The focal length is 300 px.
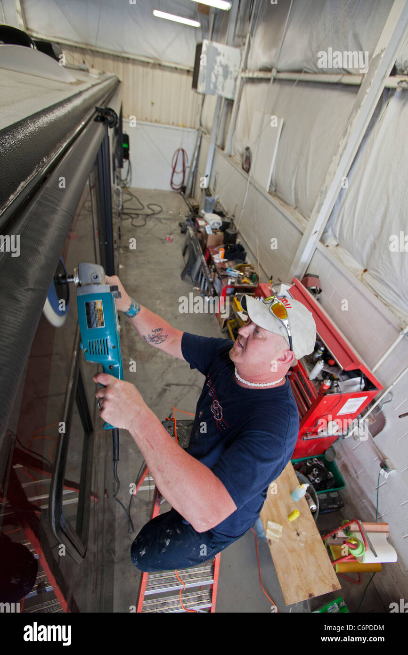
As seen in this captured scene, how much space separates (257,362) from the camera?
148cm

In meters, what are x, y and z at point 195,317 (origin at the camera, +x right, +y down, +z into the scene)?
(-0.15, -0.17, 4.99)

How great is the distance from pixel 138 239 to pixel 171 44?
615 cm

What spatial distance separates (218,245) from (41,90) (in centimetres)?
446

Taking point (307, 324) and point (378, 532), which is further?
point (378, 532)

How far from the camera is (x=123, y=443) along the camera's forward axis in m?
3.01

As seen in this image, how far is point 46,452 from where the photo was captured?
104 cm

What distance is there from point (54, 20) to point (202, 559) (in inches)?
457

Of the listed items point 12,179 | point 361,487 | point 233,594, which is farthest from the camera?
point 361,487

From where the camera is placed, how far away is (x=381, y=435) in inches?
105

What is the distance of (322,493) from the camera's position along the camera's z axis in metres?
2.88

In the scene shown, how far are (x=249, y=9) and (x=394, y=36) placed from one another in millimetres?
5785

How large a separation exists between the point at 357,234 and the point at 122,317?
336cm

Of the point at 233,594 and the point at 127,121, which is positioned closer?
the point at 233,594

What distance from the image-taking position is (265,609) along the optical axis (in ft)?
7.47

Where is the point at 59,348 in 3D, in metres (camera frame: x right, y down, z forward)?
(-0.61, 0.09, 1.27)

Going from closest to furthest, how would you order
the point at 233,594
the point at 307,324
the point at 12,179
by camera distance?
the point at 12,179
the point at 307,324
the point at 233,594

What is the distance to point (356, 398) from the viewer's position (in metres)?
2.54

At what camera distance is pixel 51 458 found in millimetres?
1097

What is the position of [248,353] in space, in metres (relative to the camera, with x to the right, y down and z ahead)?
(0.22, 0.13, 1.51)

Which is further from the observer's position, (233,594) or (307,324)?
(233,594)

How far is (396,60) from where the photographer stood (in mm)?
2531

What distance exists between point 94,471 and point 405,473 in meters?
2.46
